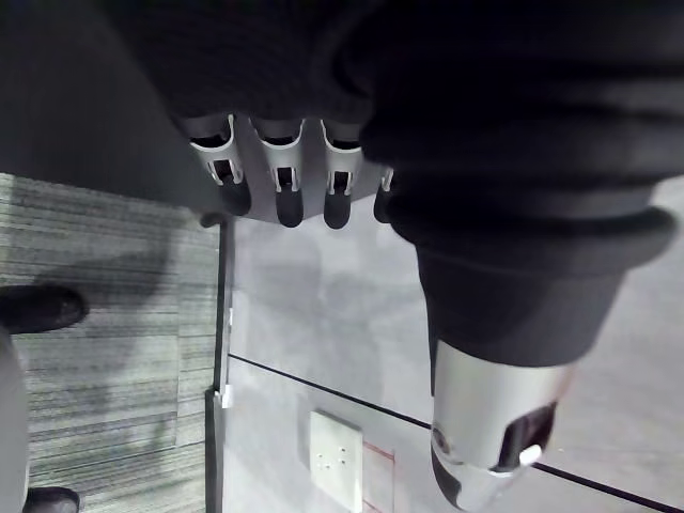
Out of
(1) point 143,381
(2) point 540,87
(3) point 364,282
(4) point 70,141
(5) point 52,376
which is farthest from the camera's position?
(1) point 143,381

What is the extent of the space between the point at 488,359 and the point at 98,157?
306 mm

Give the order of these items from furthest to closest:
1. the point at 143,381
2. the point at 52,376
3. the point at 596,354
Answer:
the point at 143,381
the point at 52,376
the point at 596,354

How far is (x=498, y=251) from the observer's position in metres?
0.05

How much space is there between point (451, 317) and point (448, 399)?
0.02 m

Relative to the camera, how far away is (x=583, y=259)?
0.04m

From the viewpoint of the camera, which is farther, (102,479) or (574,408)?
(102,479)

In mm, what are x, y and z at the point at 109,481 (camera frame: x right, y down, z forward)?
(-391, 350, 523)

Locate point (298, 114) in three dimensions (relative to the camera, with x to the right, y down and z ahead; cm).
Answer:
(-1.1, -3.2, 6.8)

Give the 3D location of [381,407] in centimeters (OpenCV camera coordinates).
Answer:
(3.0, 13.9, 31.9)

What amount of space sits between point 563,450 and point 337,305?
0.25 metres

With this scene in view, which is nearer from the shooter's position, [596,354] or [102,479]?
[596,354]

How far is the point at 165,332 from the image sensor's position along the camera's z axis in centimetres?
59.1

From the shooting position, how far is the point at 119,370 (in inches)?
21.32

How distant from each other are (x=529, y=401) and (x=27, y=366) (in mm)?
660

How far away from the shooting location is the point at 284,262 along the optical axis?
0.49 metres

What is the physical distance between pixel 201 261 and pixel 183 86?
24.92 inches

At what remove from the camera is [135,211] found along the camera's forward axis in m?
0.58

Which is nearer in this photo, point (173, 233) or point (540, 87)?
point (540, 87)

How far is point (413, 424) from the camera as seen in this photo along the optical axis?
287 mm

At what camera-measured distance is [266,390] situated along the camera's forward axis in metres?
0.51

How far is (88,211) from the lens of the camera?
0.53 metres

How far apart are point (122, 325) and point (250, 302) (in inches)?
8.34
